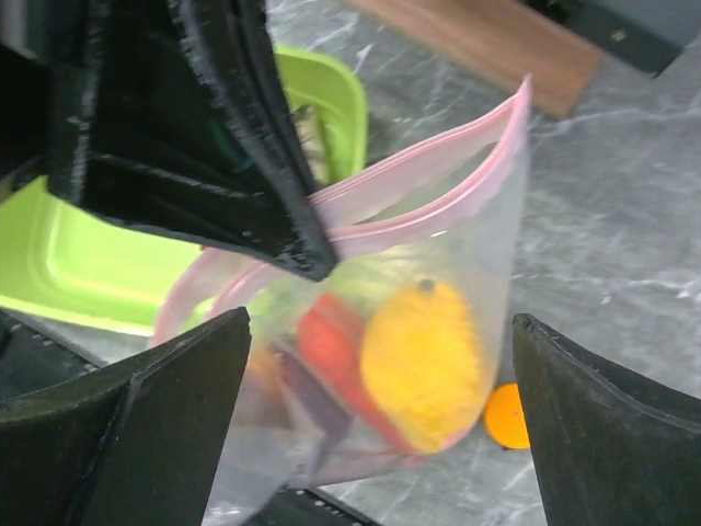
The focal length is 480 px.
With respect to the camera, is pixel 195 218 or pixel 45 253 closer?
pixel 195 218

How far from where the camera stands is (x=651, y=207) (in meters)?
0.45

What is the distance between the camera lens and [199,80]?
12.5 centimetres

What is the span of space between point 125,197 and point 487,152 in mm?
113

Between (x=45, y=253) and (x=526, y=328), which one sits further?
(x=45, y=253)

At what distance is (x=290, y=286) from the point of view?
0.630ft

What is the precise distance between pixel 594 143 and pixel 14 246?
1.941 ft

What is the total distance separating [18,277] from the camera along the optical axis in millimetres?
487

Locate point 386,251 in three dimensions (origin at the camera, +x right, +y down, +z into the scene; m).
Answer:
(0.013, -0.004, 0.168)

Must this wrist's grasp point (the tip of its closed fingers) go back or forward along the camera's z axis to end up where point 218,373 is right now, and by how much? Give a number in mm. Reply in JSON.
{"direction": "back", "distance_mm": 21}

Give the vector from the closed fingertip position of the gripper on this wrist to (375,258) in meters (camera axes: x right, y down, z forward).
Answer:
(0.001, -0.020, 0.035)

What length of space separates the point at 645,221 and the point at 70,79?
1.597 feet

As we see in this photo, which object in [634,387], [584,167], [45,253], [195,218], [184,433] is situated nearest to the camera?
[634,387]

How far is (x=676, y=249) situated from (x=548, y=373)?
16.90 inches

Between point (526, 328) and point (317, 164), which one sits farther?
point (317, 164)

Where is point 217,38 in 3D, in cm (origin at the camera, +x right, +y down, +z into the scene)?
(-3.1, -5.3, 11.4)

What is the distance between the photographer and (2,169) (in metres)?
0.13

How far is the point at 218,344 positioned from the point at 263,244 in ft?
0.15

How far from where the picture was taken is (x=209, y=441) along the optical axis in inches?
4.83

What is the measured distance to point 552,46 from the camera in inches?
19.11

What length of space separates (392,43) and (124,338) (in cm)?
42.1

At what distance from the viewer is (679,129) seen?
46.0 cm

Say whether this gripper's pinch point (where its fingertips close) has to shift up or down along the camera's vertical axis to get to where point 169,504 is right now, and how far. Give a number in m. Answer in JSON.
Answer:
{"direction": "down", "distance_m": 0.032}

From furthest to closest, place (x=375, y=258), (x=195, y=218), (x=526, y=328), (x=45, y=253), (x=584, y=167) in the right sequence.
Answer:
(x=45, y=253) → (x=584, y=167) → (x=375, y=258) → (x=195, y=218) → (x=526, y=328)

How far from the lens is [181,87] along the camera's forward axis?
12.8 cm

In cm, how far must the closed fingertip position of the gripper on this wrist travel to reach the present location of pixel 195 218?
6.8

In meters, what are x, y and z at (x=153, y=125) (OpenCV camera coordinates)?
(-0.055, -0.039, 0.138)
